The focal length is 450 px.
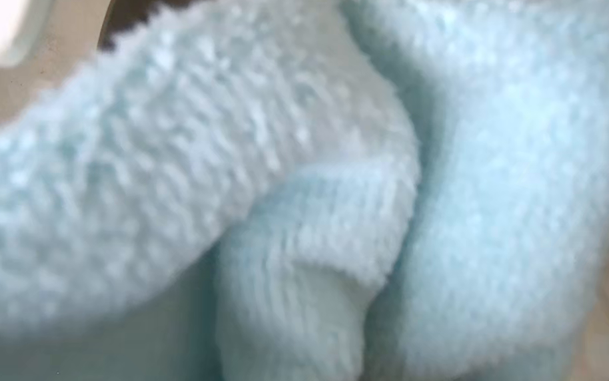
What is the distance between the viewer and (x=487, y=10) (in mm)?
58

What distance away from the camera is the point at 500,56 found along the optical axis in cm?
6.0

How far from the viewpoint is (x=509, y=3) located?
0.188 ft

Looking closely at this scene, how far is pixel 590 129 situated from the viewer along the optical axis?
5.9cm

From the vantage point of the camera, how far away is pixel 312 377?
0.067 meters

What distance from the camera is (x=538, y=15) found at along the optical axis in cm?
5.7
